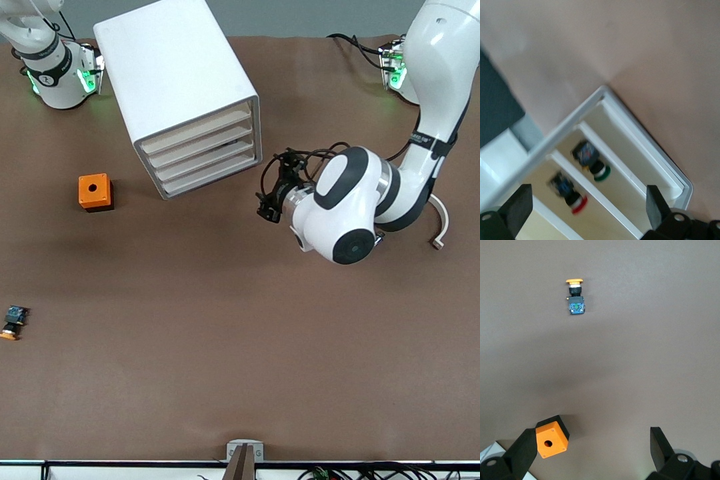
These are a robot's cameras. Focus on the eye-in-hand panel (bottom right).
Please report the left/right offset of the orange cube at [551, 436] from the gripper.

About 13.0 cm left, I think.

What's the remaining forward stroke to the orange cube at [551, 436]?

Approx. 32.2 cm.

